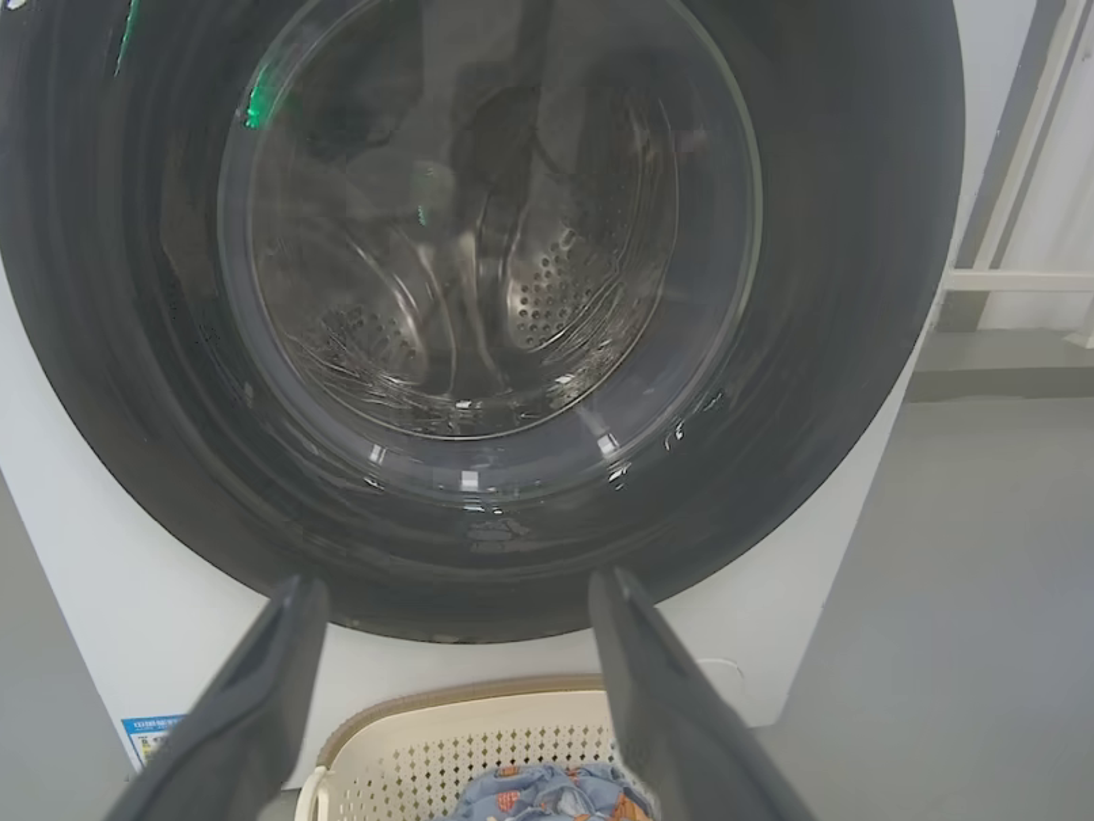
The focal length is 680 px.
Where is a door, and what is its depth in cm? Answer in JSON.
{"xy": [56, 341], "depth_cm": 32.6}
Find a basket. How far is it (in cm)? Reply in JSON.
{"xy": [422, 775], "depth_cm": 54.4}
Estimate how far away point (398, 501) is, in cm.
43.0
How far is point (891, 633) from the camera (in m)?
0.761
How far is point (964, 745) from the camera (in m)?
0.631
